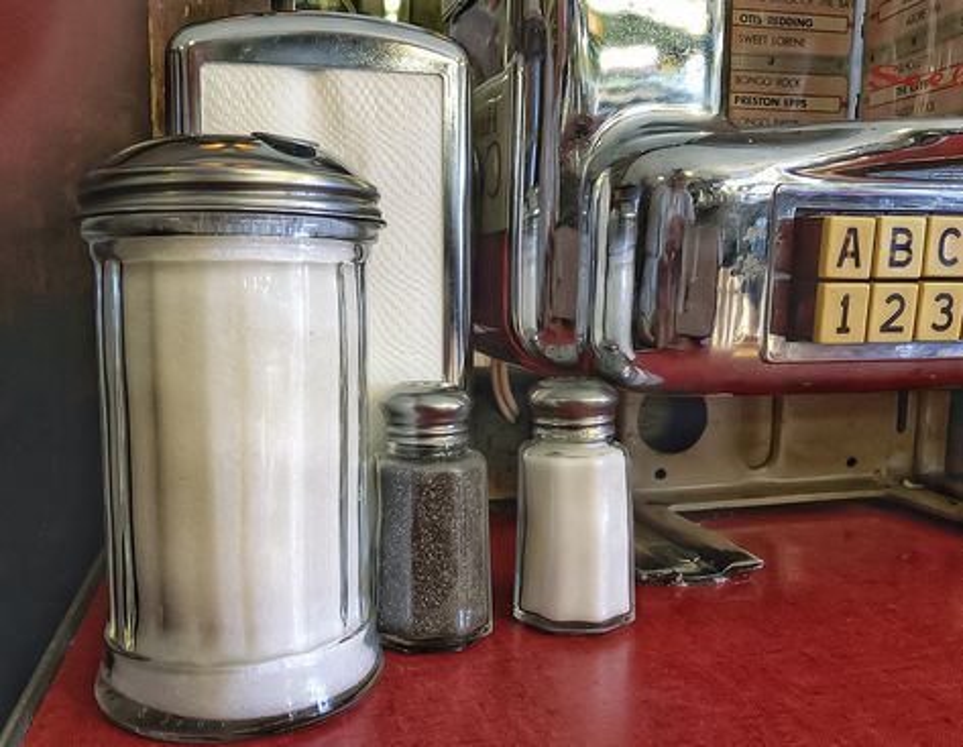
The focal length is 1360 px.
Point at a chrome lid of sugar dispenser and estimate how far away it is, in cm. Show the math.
Pixel: (231, 182)
Endpoints: (86, 176), (375, 190)
Size in the image = √((375 - 86)² + (190 - 176)²) = 289 px
Actual size ≈ 8.1 cm
Depth = focal length · actual size / size in the image = 1360 · 8.1 / 289 = 38.1 cm
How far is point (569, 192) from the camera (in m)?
0.497
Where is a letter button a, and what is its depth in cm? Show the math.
Pixel: (845, 247)
Endpoints: (837, 279), (854, 216)
Size in the image = √((854 - 837)² + (279 - 216)²) = 65 px
Actual size ≈ 2.3 cm
Depth = focal length · actual size / size in the image = 1360 · 2.3 / 65 = 48.1 cm
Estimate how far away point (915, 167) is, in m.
0.503
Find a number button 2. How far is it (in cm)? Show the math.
Pixel: (892, 312)
Endpoints: (884, 340), (900, 283)
Size in the image = √((900 - 884)² + (340 - 283)²) = 59 px
Actual size ≈ 2.2 cm
Depth = focal length · actual size / size in the image = 1360 · 2.2 / 59 = 50.7 cm
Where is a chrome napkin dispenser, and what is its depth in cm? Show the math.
Pixel: (375, 139)
Endpoints: (273, 17), (465, 363)
Size in the image = √((465 - 273)² + (363 - 17)²) = 396 px
Actual size ≈ 13.8 cm
Depth = focal length · actual size / size in the image = 1360 · 13.8 / 396 = 47.4 cm
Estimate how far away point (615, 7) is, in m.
0.495
